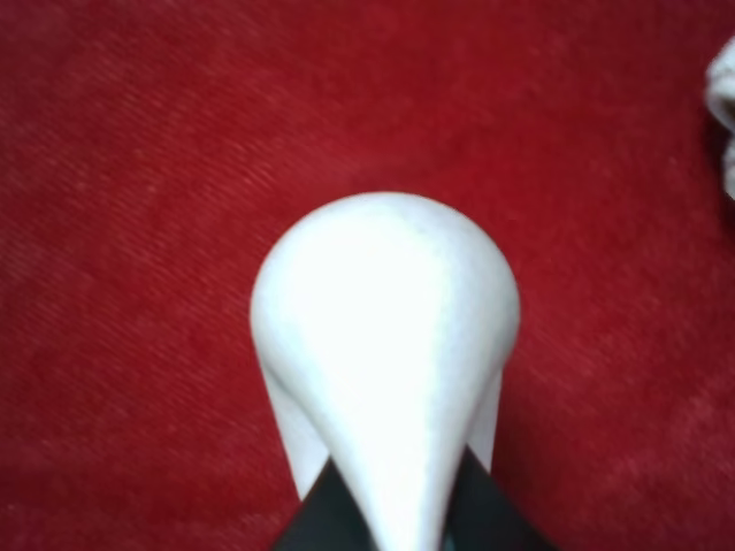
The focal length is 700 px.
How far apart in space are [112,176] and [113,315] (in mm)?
47

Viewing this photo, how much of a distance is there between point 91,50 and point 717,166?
0.690 ft

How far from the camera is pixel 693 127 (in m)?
0.23

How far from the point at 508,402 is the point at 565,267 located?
50 mm

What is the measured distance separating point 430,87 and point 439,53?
1.2cm

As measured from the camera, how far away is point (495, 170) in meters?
0.23

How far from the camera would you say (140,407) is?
0.24 metres

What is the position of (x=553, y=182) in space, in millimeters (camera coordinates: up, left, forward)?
(31, -62, 235)

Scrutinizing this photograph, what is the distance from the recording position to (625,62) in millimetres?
233

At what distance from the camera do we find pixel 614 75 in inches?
9.19

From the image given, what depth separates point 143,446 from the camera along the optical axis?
24.1 centimetres

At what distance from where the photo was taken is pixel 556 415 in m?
0.24

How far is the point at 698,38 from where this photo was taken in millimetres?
233

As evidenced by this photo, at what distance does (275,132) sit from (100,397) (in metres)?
0.11

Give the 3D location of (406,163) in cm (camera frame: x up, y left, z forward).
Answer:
(3.7, -1.3, 23.5)

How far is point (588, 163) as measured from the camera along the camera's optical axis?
0.771 ft

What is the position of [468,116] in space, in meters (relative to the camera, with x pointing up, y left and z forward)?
(0.053, -0.034, 0.234)

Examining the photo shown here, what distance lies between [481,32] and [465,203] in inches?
2.20
